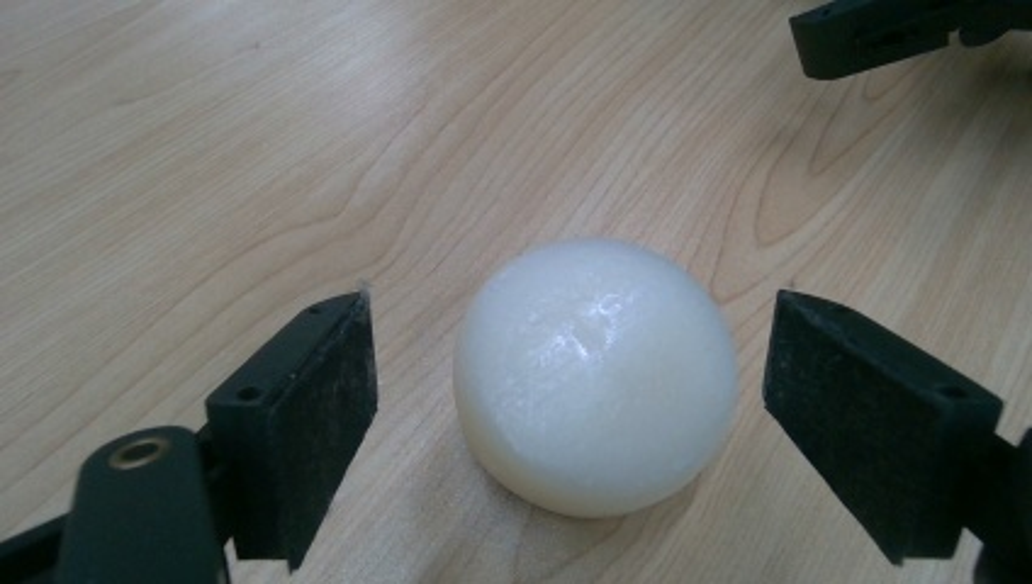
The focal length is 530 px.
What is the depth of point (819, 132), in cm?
19.7
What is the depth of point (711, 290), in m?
0.164
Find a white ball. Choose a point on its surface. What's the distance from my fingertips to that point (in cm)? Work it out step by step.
Where the fingertips would meet: pixel (561, 327), depth ≈ 11.4 cm
White ball: pixel (597, 371), depth ≈ 11.4 cm
Forward = object depth - fingertip depth = 11.4 - 11.4 = 0.0 cm
Right of the fingertips ≈ 0.8 cm
Down from the fingertips ≈ 0.9 cm
Straight-line distance = sqrt(forward^2 + right^2 + down^2) = sqrt(0.0^2 + 0.8^2 + 0.9^2) = 1.2 cm
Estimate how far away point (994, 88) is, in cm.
20.7
